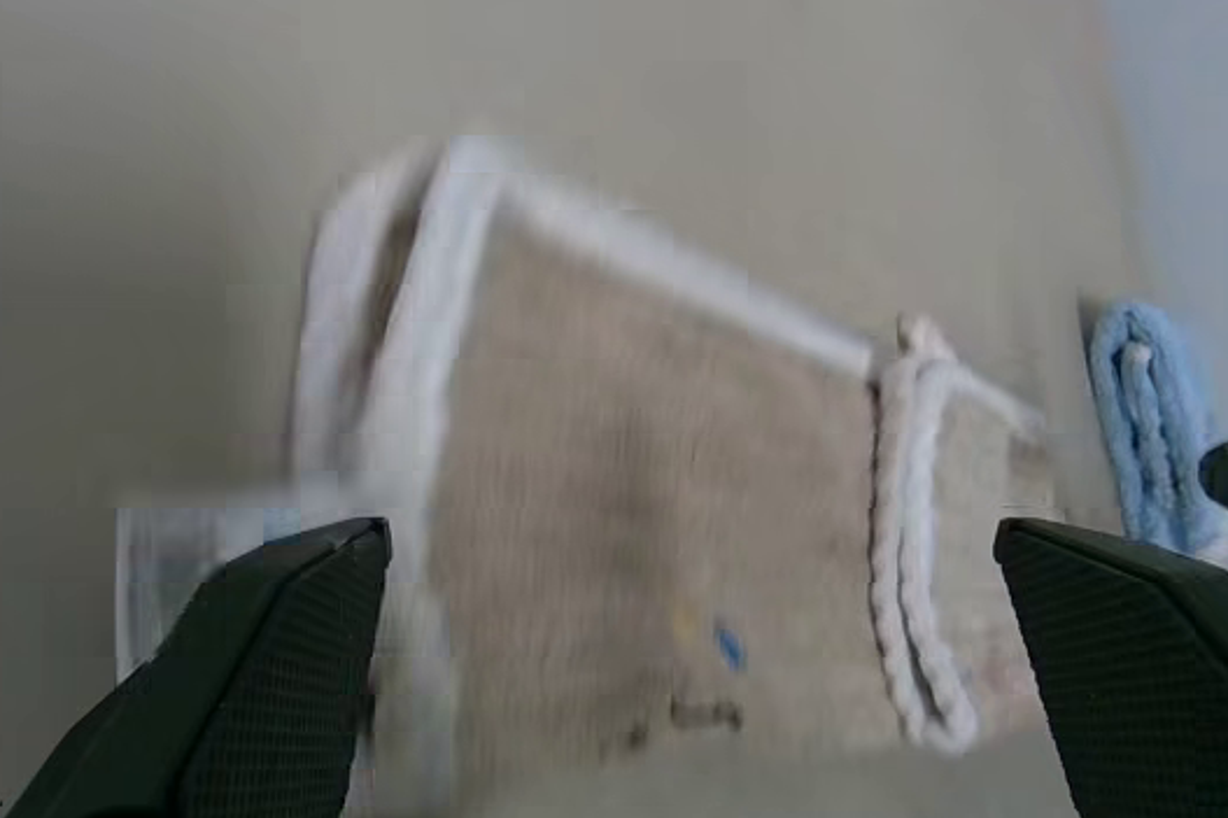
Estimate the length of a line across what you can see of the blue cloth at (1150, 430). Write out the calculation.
Actual span ~ 5.4 cm
Endpoints: (1107, 440), (1207, 417)
Span in the image = sqrt((1207 - 1107)**2 + (440 - 417)**2) = 103 px
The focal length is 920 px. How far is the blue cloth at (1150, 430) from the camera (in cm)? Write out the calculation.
Distance = focal length * actual span / span in the image = 920 * 5.4 / 103 = 48.2 cm
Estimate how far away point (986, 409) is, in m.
0.309
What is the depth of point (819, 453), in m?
0.235
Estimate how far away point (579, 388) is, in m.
0.164
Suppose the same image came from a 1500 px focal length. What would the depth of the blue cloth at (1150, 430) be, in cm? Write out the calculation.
Distance = focal length * actual span / span in the image = 1500 * 5.4 / 103 = 78.6 cm
